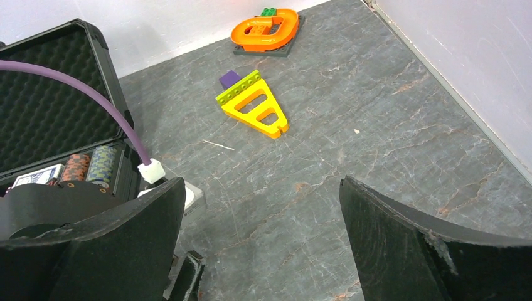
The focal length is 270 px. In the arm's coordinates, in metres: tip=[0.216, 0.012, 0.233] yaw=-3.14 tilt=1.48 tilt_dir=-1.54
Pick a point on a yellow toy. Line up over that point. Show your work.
Yellow toy: pixel (254, 108)
Going straight down, the gripper lands at: (312, 264)
Offset right in the image: about -0.081 m
Offset up in the image: about 0.273 m
Image right, in the arm's axes = (cos(yaw), sin(yaw)) = (cos(-3.14), sin(-3.14)) = (-1.000, -0.002)
Image up, in the arm's axes = (-sin(yaw), cos(yaw)) = (0.002, -1.000)
Move = offset right * image right + offset up * image up = -0.081 * (-1.000, -0.002) + 0.273 * (0.002, -1.000) = (0.082, -0.273) m
Goal = tip + move = (0.216, 0.012) + (0.082, -0.273) = (0.298, -0.261) m
Length of the move = sqrt(0.082^2 + (-0.273)^2) = 0.285 m
Already lined up (within 0.02 m)? 0.285 >= 0.02, so no
